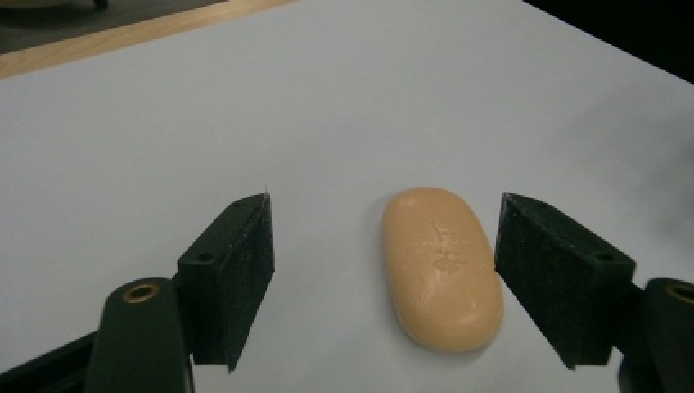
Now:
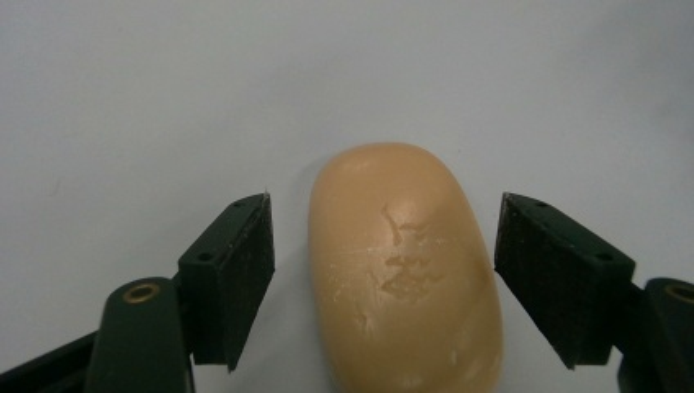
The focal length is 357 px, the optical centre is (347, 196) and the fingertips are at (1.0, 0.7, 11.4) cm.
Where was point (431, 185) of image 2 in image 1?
[458, 211]
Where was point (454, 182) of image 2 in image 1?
[471, 211]
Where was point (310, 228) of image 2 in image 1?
[383, 232]
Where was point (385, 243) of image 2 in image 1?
[433, 241]
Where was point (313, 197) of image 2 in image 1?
[385, 215]
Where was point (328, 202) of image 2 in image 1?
[397, 216]
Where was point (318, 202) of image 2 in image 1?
[390, 217]
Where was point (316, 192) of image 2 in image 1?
[388, 212]
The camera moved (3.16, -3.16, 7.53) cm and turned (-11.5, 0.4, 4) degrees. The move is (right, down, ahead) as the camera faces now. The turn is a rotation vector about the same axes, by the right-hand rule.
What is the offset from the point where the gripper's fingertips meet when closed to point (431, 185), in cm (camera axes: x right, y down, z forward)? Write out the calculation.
Same point in image 1: (458, 211)
Lens distortion: small
Without the rotation = (458, 211) rotated by (11.5, -0.4, -4) degrees = (455, 131)
Parallax in y = 131 - 185 = -54 px
Pixels from centre = 131 - 196 = -65 px
Depth = (focal length × move down - pixels from centre × move ahead) / parallax = (357 × (-3.16) - (-65) × 7.53) / (-54) = (-1128.12 - (-489.45)) / (-54) = -638.67 / (-54) = 11.8 cm
Right of the camera = (x - centre x) × depth / focal length = (431 - 347) × 11.8 / 357 = 2.8 cm
Down from the camera = (y - centre y) × depth / focal length = (185 - 196) × 11.8 / 357 = -0.4 cm
Offset = (right, down, depth) - fingertips = (2.8, -0.4, 11.8) - (1.0, 0.7, 11.4) = (1.8, -1.1, 0.4) cm
If I closed now, would that point be between the fingertips? maybe
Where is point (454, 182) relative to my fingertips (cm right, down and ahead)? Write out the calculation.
Same point in image 1: (471, 211)
Lens distortion: small
Without the rotation = (471, 211) rotated by (11.5, -0.4, -4) degrees = (468, 130)
Parallax in y = 130 - 182 = -52 px
Pixels from centre = 130 - 196 = -66 px
Depth = (focal length × move down - pixels from centre × move ahead) / parallax = (357 × (-3.16) - (-66) × 7.53) / (-52) = (-1128.12 - (-496.98)) / (-52) = -631.14 / (-52) = 12.1 cm
Right of the camera = (x - centre x) × depth / focal length = (454 - 347) × 12.1 / 357 = 3.6 cm
Down from the camera = (y - centre y) × depth / focal length = (182 - 196) × 12.1 / 357 = -0.5 cm
Offset = (right, down, depth) - fingertips = (3.6, -0.5, 12.1) - (1.0, 0.7, 11.4) = (2.6, -1.2, 0.7) cm
If I closed now, would that point be between the fingertips? maybe
